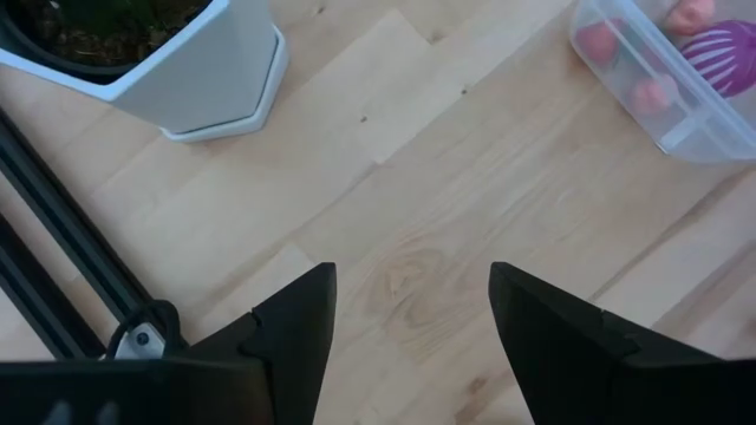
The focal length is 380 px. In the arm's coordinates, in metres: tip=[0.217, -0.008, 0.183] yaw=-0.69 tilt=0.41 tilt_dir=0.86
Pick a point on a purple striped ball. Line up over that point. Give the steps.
Purple striped ball: pixel (721, 51)
Spot straight below the gripper: (393, 254)
Offset right in the image ≈ 0.228 m
Offset up in the image ≈ 0.142 m
Image right, in the arm's axes = (cos(yaw), sin(yaw)) = (cos(-0.69), sin(-0.69)) = (0.771, -0.637)
Image up, in the arm's axes = (-sin(yaw), cos(yaw)) = (0.637, 0.771)
Move = offset right × image right + offset up × image up = 0.228 × (0.771, -0.637) + 0.142 × (0.637, 0.771) = (0.266, -0.036) m
Goal = tip + move = (0.217, -0.008) + (0.266, -0.036) = (0.483, -0.044) m
Distance to move = √(0.266² + (-0.036)²) = 0.268 m
Lined up before moving (within 0.02 m)? 0.268 ≥ 0.02, so no
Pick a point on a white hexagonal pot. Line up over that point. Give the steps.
White hexagonal pot: pixel (201, 87)
Spot straight below the gripper: (393, 254)
Offset right in the image ≈ -0.116 m
Offset up in the image ≈ 0.103 m
Image right, in the arm's axes = (cos(yaw), sin(yaw)) = (cos(-0.69), sin(-0.69)) = (0.771, -0.637)
Image up, in the arm's axes = (-sin(yaw), cos(yaw)) = (0.637, 0.771)
Move = offset right × image right + offset up × image up = -0.116 × (0.771, -0.637) + 0.103 × (0.637, 0.771) = (-0.024, 0.153) m
Goal = tip + move = (0.217, -0.008) + (-0.024, 0.153) = (0.193, 0.145) m
Distance to move = √((-0.024)² + 0.153²) = 0.155 m
Lined up before moving (within 0.02 m)? 0.155 ≥ 0.02, so no
